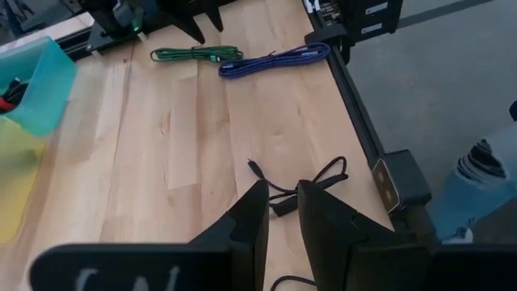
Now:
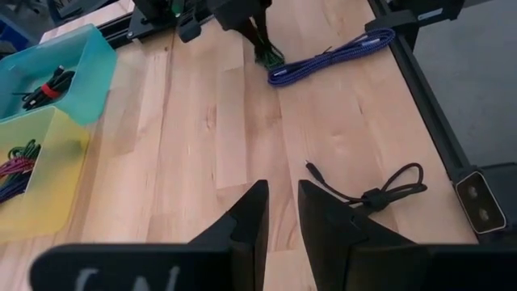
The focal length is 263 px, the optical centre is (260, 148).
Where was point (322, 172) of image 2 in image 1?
[262, 169]
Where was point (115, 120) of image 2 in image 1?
[72, 129]
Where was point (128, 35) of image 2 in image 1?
[87, 48]
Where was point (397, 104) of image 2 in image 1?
[329, 106]
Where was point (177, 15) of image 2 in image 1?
[135, 29]
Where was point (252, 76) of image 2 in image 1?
[204, 85]
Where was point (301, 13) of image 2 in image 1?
[250, 27]
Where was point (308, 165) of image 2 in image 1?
[250, 163]
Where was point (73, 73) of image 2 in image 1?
[27, 85]
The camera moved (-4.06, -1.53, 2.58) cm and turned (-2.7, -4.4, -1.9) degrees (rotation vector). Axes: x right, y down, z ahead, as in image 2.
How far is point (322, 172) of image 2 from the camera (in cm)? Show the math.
Match in image 1: (262, 169)
Lens distortion: small
With the camera's turn undone = (262, 169) rotated by (2.7, 4.4, 1.9) degrees = (282, 157)
Shift in x = 282 - 322 = -40 px
Pixels from centre = 282 - 260 = 22 px
Depth = (focal length · move right - pixels from centre · move ahead) / shift = (263 · (-4.06) - 22 · 2.58) / (-40) = (-1067.78 - 56.76) / (-40) = -1124.54 / (-40) = 28.1 cm
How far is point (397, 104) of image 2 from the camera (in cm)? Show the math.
Match in image 1: (329, 106)
Lens distortion: small
With the camera's turn undone = (329, 106) rotated by (2.7, 4.4, 1.9) degrees = (353, 95)
Shift in x = 353 - 397 = -44 px
Pixels from centre = 353 - 260 = 93 px
Depth = (focal length · move right - pixels from centre · move ahead) / shift = (263 · (-4.06) - 93 · 2.58) / (-44) = (-1067.78 - 239.94) / (-44) = -1307.72 / (-44) = 29.7 cm
